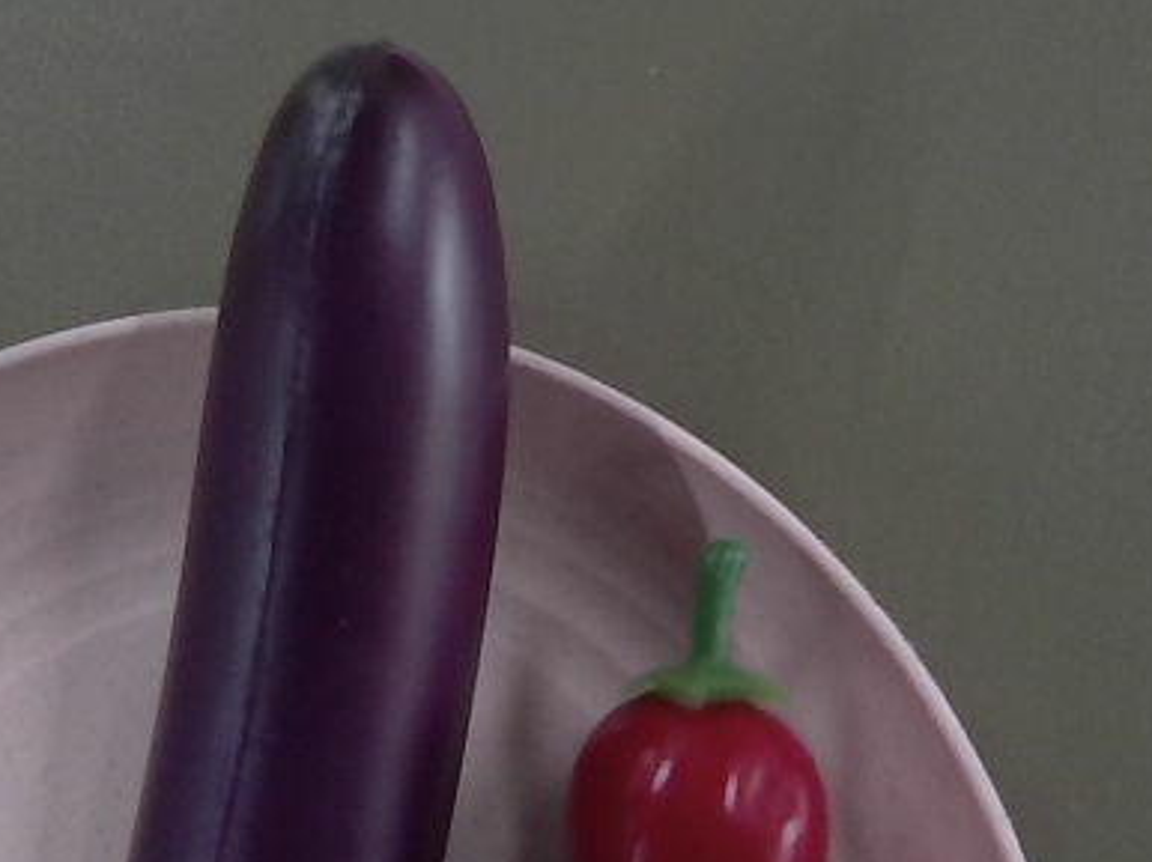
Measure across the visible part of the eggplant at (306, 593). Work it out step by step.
Physical size ≈ 4.2 cm
Endpoints: (184, 571), (483, 625)
Size in the image = √((483 - 184)² + (625 - 571)²) = 304 px
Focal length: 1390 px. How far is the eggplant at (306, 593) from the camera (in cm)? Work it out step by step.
Depth = focal length × physical size / size in the image = 1390 × 4.2 / 304 = 19.2 cm
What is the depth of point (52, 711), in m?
0.221
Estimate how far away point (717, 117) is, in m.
0.248
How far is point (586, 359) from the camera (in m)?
0.238
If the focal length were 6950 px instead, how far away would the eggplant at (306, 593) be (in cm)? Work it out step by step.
Depth = focal length × physical size / size in the image = 6950 × 4.2 / 304 = 96.0 cm
